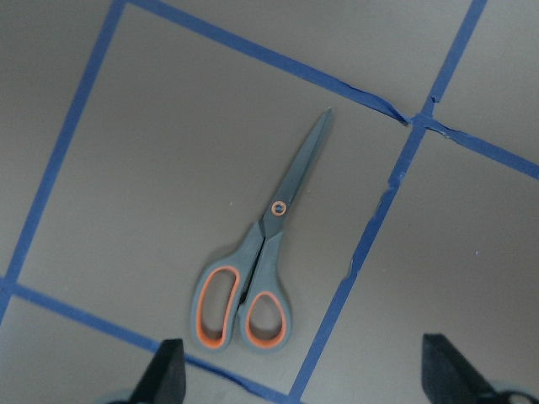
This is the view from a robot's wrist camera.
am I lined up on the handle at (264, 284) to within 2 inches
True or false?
True.
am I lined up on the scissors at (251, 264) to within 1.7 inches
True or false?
True.
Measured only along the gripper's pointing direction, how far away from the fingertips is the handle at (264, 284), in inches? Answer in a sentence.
The forward offset of the handle at (264, 284) from the gripper's fingertips along the tool axis is 5.2 inches.
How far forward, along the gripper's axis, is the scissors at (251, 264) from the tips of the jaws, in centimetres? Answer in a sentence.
Measured along the approach axis, the fingertips are short of the scissors at (251, 264) by 13.4 centimetres.
